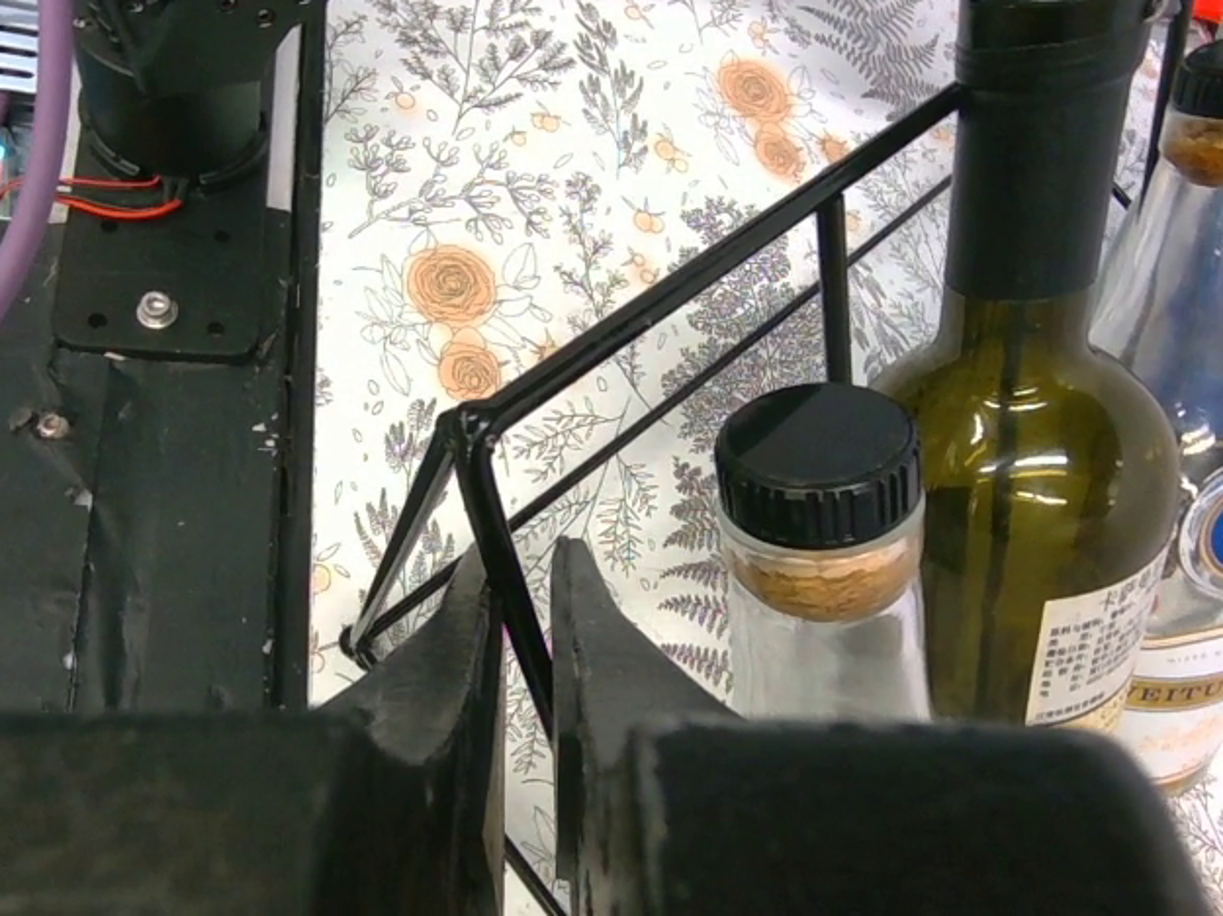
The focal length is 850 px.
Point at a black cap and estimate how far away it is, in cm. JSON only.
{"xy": [816, 445], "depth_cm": 11.9}
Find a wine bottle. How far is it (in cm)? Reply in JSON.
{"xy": [1041, 421], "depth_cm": 17.1}
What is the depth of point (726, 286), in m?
0.40
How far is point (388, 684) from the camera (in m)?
0.09
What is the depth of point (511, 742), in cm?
8.0
